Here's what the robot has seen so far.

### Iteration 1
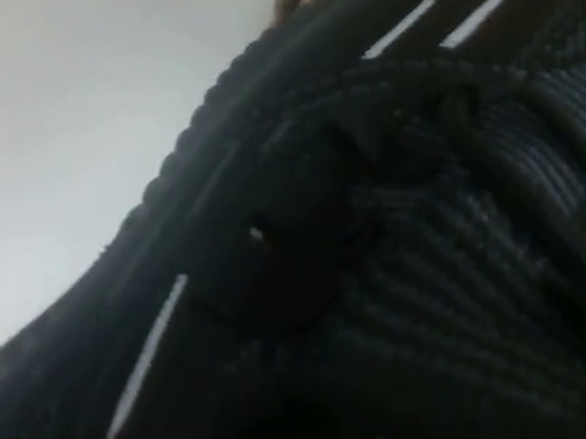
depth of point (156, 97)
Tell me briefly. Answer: The range from the camera to point (156, 97) is 14.1 inches.

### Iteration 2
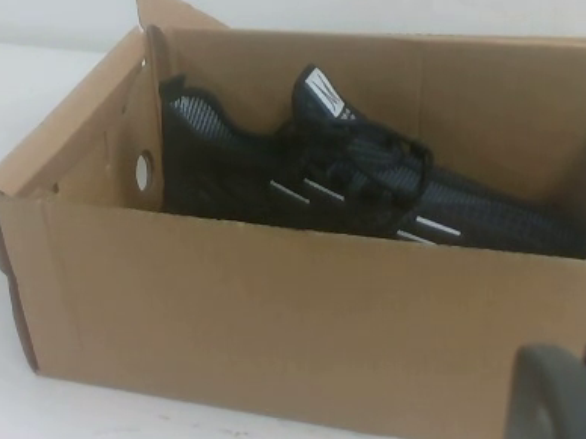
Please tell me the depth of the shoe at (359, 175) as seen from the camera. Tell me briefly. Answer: The depth of the shoe at (359, 175) is 20.6 inches.
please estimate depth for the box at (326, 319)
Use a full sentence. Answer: From the lens, the box at (326, 319) is about 16.1 inches away.
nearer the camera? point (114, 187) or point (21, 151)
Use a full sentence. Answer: Of point (114, 187) and point (21, 151), the one in front from the camera's view is point (21, 151).
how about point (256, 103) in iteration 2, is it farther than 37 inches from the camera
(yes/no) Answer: No
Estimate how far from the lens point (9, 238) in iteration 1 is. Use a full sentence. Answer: The estimated depth of point (9, 238) in iteration 1 from the camera is 13.6 inches.
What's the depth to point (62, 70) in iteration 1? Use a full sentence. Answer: The camera sees point (62, 70) in iteration 1 at a depth of 14.0 inches.
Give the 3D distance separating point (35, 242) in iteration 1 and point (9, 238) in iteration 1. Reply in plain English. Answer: Straight-line distance, point (35, 242) in iteration 1 to point (9, 238) in iteration 1: 0.4 inches.
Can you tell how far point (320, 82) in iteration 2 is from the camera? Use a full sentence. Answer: The distance from the camera to point (320, 82) in iteration 2 is 20.8 inches.
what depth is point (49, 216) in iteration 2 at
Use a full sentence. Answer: The camera is separated from point (49, 216) in iteration 2 by 16.8 inches.
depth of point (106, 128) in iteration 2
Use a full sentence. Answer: The image puts point (106, 128) in iteration 2 at a depth of 21.4 inches.
